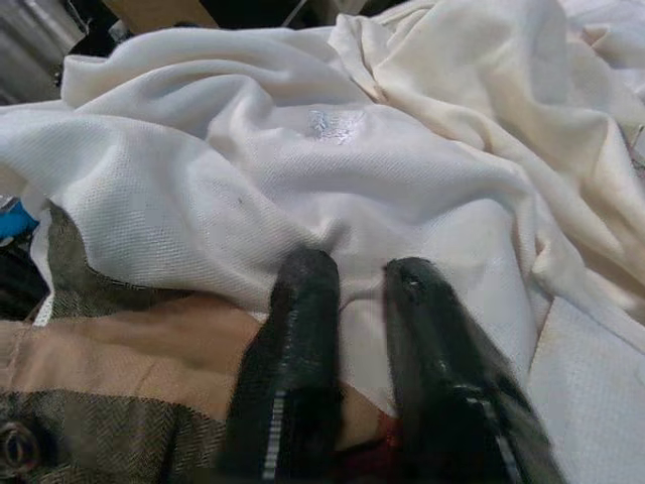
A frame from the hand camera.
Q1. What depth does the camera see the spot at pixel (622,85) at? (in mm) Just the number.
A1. 143

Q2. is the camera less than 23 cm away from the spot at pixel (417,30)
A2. Yes

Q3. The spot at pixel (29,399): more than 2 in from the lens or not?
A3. Yes

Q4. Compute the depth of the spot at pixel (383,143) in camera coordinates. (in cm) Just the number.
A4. 12.1

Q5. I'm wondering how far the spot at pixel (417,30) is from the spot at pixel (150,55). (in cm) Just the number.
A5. 9.8

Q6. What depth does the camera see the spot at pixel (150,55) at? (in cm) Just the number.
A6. 13.5

